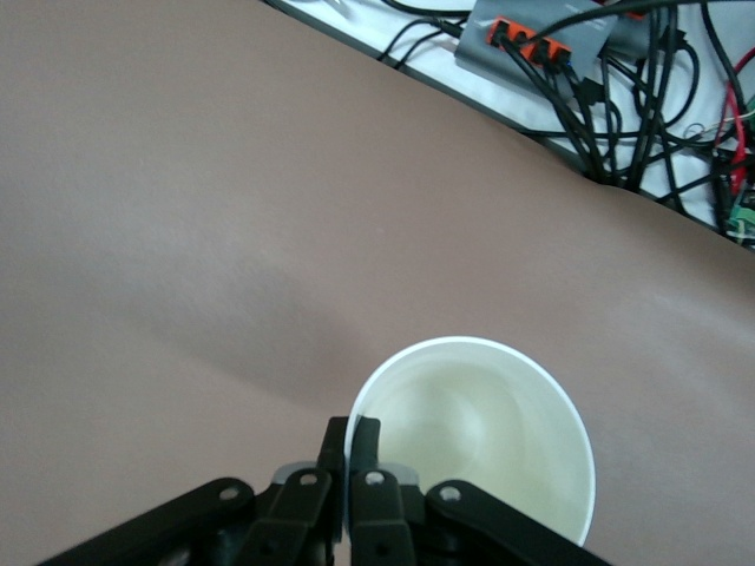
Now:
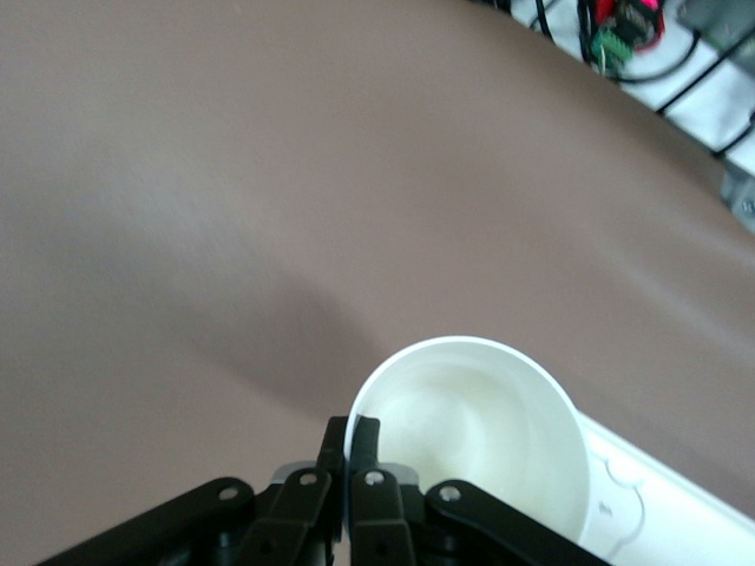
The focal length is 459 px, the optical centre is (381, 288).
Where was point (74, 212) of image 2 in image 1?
[258, 471]
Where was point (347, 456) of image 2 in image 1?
on the gripper
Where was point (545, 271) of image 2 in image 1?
[716, 456]
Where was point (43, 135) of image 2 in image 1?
[211, 394]
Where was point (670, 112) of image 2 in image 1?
out of view
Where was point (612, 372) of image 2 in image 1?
out of view
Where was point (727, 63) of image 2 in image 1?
out of view
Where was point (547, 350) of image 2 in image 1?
[731, 536]
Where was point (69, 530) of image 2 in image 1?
out of view
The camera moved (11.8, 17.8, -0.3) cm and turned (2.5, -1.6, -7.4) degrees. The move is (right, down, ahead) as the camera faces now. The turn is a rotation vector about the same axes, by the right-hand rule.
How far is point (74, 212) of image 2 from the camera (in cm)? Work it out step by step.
Match in image 1: (258, 471)
Lens distortion: small
With the camera's turn undone = (258, 471) rotated by (-2.5, 1.6, 7.4) degrees = (246, 476)
Disparity in y = 476 − 212 = 264 px
Pixels from centre = 476 − 288 = 188 px
Depth = (focal length × move down − pixels from centre × move ahead) / disparity = (459 × 17.8 − 188 × (-0.3)) / 264 = (8170.2 − (-56.4)) / 264 = 8226.6 / 264 = 31.2 cm
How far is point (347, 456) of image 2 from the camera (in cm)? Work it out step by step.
Match in image 1: it moves with the camera, so can't triangulate
Depth by eye ≈ 13.6 cm
